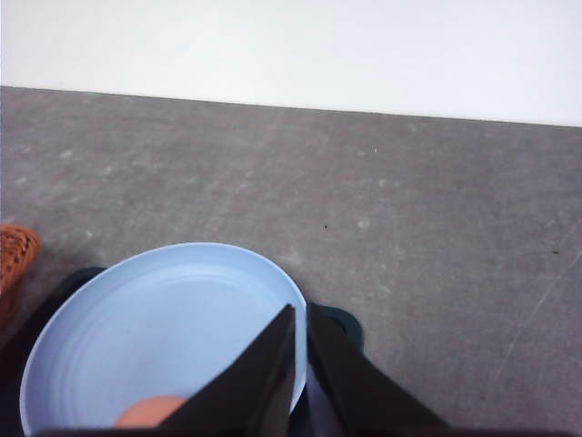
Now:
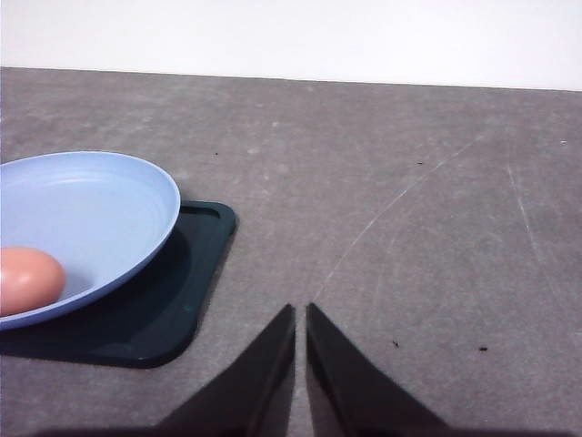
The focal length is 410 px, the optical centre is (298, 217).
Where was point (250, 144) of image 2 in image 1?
[359, 213]
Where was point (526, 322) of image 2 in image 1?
out of view
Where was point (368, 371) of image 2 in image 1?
on the gripper
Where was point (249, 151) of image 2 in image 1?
[360, 224]
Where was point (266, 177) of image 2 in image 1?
[384, 266]
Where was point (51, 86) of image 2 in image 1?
[150, 123]
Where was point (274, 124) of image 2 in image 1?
[381, 183]
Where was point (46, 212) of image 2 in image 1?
[173, 314]
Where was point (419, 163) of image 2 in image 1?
[555, 252]
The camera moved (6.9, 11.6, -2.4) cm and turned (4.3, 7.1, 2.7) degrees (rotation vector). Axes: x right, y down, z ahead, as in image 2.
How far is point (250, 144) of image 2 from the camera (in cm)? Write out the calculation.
Same point in image 1: (359, 213)
Lens distortion: small
With the camera's turn undone = (359, 213) rotated by (-4.3, -7.1, -2.7) degrees = (308, 242)
Disparity in y = 242 - 144 = 98 px
Pixels from centre = 242 - 217 = 25 px
Depth = (focal length · move down - pixels from centre · move ahead) / disparity = (410 · 11.6 - 25 · (-2.4)) / 98 = (4756 - (-60)) / 98 = 4816 / 98 = 49.1 cm
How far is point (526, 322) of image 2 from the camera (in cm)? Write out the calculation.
Same point in image 1: out of view, so can't triangulate
Depth by eye ≈ 27.3 cm
